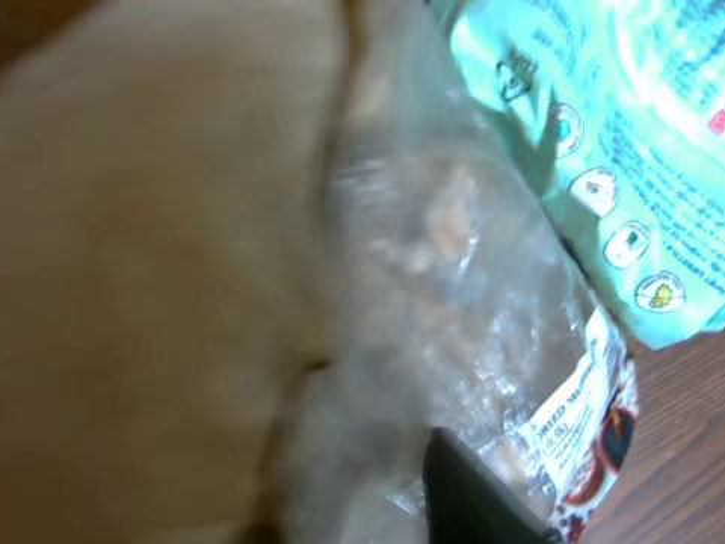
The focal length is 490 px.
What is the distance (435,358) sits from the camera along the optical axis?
0.14 meters

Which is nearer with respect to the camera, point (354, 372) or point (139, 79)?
point (139, 79)

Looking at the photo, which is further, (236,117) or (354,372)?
(354,372)

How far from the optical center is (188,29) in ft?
0.36

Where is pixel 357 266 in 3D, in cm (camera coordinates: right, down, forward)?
(-0.2, -0.1, 13.4)

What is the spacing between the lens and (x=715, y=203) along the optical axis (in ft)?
0.39

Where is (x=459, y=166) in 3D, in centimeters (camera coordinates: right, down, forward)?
(2.5, -2.7, 12.8)

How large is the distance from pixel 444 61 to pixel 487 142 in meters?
0.02

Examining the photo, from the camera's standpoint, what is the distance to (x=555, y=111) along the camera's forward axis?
117mm

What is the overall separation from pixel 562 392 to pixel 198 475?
0.11m

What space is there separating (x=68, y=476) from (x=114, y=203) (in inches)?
3.26

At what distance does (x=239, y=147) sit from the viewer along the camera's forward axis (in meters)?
0.12

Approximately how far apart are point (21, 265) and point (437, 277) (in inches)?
4.16

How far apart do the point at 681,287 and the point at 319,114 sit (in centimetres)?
10.2

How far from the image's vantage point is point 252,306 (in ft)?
0.44

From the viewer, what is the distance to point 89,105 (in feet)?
0.36

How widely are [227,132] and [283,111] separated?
0.048ft

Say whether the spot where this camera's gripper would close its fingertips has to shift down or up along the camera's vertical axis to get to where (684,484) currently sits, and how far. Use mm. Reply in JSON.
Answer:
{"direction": "down", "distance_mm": 54}

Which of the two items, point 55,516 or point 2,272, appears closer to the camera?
point 2,272

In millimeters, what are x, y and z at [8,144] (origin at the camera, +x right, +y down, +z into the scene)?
(-81, -29, 110)

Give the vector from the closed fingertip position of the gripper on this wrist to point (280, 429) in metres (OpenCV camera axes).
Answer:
(-0.022, 0.014, 0.052)

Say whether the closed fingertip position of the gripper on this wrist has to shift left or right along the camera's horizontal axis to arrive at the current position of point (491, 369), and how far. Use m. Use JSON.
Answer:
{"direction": "right", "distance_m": 0.038}

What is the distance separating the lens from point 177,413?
0.458ft

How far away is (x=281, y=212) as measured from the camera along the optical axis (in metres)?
0.13

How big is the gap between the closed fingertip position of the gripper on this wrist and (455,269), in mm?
59
